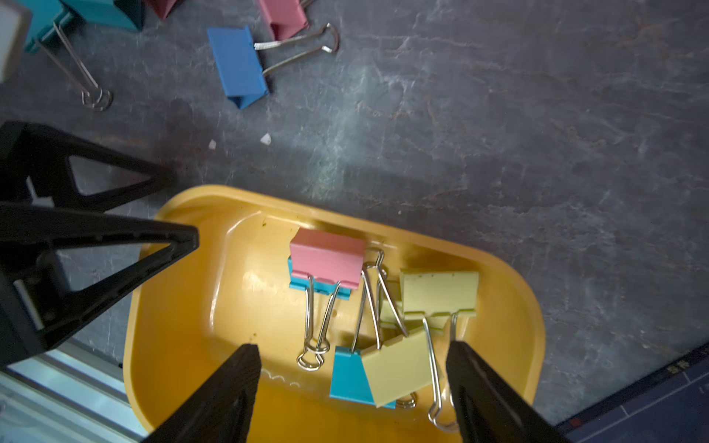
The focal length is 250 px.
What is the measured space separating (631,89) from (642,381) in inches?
8.29

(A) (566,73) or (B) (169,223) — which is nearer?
(B) (169,223)

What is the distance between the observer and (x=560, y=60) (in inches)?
7.44

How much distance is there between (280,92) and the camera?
21.0cm

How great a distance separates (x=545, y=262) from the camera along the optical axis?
0.198m

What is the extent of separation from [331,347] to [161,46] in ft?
0.936

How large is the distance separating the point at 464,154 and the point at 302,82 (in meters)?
0.144

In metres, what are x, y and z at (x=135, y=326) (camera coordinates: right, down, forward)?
(-0.140, 0.066, 0.162)

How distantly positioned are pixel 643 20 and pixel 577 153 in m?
0.098

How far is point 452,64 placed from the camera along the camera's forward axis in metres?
0.196

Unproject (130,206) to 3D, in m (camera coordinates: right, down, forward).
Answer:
(-0.200, -0.011, 0.226)

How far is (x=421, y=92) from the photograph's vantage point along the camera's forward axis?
200 mm

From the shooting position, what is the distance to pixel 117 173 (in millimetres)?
226

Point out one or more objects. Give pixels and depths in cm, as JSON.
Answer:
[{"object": "pink binder clip", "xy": [326, 256], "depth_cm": 17.2}, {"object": "grey marbled tabletop", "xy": [498, 134], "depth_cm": 19.6}, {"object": "shallow yellow-orange plastic storage box", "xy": [230, 314], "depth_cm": 22.1}, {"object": "blue folding clip", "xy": [238, 65], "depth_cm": 19.4}]

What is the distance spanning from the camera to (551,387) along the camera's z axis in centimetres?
20.2

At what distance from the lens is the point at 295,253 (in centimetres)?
17.5

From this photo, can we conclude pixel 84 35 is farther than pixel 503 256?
Yes

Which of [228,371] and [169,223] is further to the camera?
[169,223]
